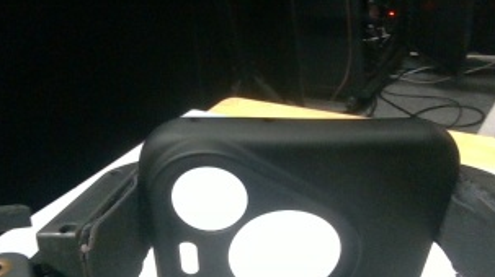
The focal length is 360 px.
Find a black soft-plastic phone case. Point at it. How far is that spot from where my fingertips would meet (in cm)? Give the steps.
Where the fingertips would meet: at (285, 182), depth ≈ 11.2 cm
Black soft-plastic phone case: at (296, 237), depth ≈ 8.6 cm
Ahead = object depth - fingertip depth = 8.6 - 11.2 = -2.6 cm
Right of the fingertips ≈ 0.1 cm
Down from the fingertips ≈ 1.2 cm
Total distance = sqrt(ahead^2 + right^2 + down^2) = sqrt((-2.6)^2 + 0.1^2 + 1.2^2) = 2.9 cm
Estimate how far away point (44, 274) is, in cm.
6.7
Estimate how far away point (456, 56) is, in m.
1.579
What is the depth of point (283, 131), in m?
0.079
